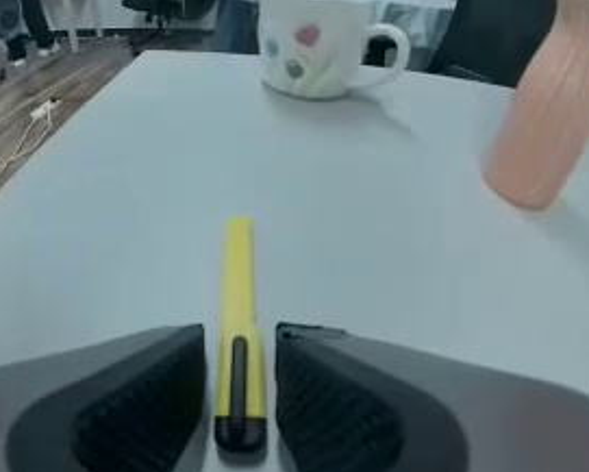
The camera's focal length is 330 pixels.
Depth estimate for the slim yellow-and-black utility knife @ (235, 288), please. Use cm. Approximately 12.9cm
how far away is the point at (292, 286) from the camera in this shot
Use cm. Approximately 14.4cm
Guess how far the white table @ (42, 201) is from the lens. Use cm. Approximately 14.9cm
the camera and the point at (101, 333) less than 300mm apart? Yes
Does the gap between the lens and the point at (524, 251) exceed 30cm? No
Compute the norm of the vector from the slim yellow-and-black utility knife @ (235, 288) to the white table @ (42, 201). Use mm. Approximately 122mm
